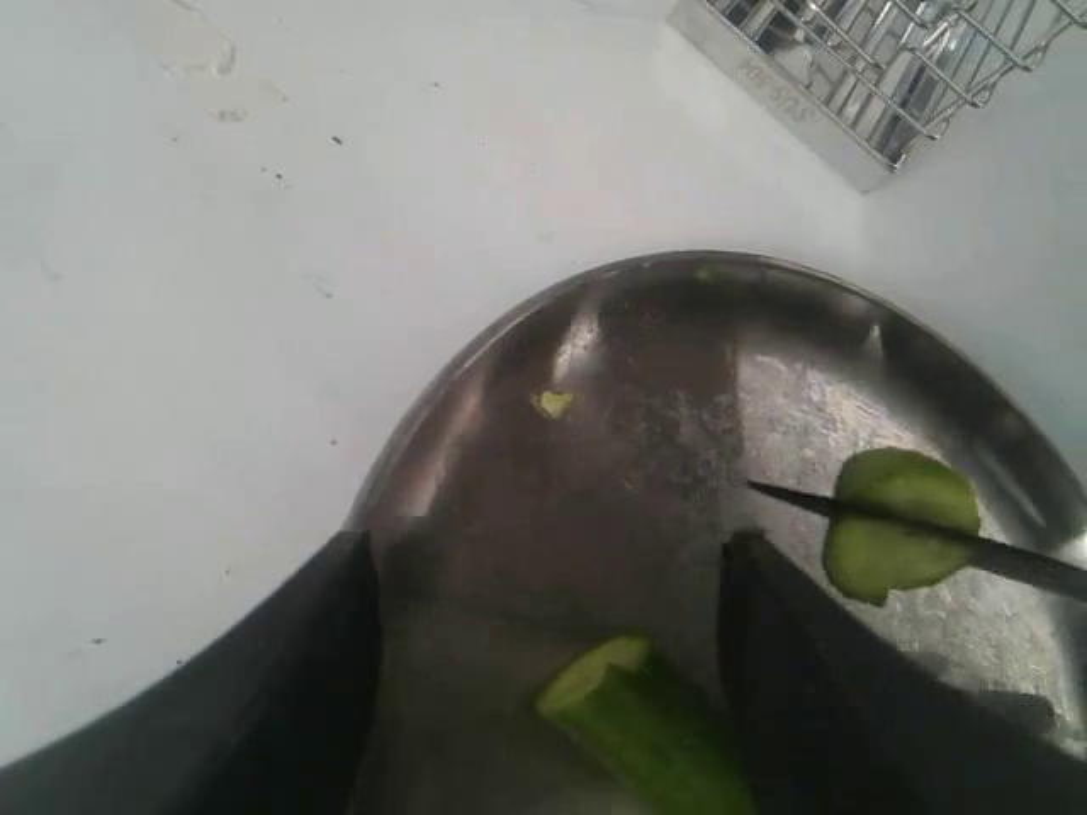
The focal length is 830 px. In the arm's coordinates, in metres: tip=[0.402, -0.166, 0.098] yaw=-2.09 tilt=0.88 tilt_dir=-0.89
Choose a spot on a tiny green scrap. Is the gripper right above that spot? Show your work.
Tiny green scrap: at (552, 403)
Going straight down, the gripper lands at: (412, 652)
Gap right in the picture ≈ 0.032 m
Gap up in the picture ≈ 0.063 m
Picture right, in the arm's axes = (cos(yaw), sin(yaw)) = (cos(-2.09), sin(-2.09)) = (-0.496, -0.868)
Picture up, in the arm's axes = (-sin(yaw), cos(yaw)) = (0.868, -0.496)
Move = gap right × picture right + gap up × picture up = 0.032 × (-0.496, -0.868) + 0.063 × (0.868, -0.496) = (0.039, -0.059) m
Goal = tip + move = (0.402, -0.166) + (0.039, -0.059) = (0.441, -0.225) m
Length of the move = √(0.039² + (-0.059)²) = 0.071 m
Lined up (within 0.02 m)? 0.071 ≥ 0.02, so no
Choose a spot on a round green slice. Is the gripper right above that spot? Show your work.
Round green slice: at (873, 559)
Going straight down, the gripper lands at: (412, 652)
Gap right in the picture ≈ 0.121 m
Gap up in the picture ≈ 0.028 m
Picture right, in the arm's axes = (cos(yaw), sin(yaw)) = (cos(-2.09), sin(-2.09)) = (-0.496, -0.868)
Picture up, in the arm's axes = (-sin(yaw), cos(yaw)) = (0.868, -0.496)
Move = gap right × picture right + gap up × picture up = 0.121 × (-0.496, -0.868) + 0.028 × (0.868, -0.496) = (-0.036, -0.119) m
Goal = tip + move = (0.402, -0.166) + (-0.036, -0.119) = (0.366, -0.285) m
Length of the move = √((-0.036)² + (-0.119)²) = 0.124 m
Lined up (within 0.02 m)? 0.124 ≥ 0.02, so no
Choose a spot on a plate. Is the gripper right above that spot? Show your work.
Plate: at (552, 500)
Going straight down, the gripper lands at: (412, 652)
Gap right in the picture ≈ 0.033 m
Gap up in the picture ≈ 0.037 m
Picture right, in the arm's axes = (cos(yaw), sin(yaw)) = (cos(-2.09), sin(-2.09)) = (-0.496, -0.868)
Picture up, in the arm's axes = (-sin(yaw), cos(yaw)) = (0.868, -0.496)
Move = gap right × picture right + gap up × picture up = 0.033 × (-0.496, -0.868) + 0.037 × (0.868, -0.496) = (0.016, -0.047) m
Goal = tip + move = (0.402, -0.166) + (0.016, -0.047) = (0.418, -0.213) m
Length of the move = √(0.016² + (-0.047)²) = 0.050 m
Lined up (within 0.02 m)? 0.050 ≥ 0.02, so no
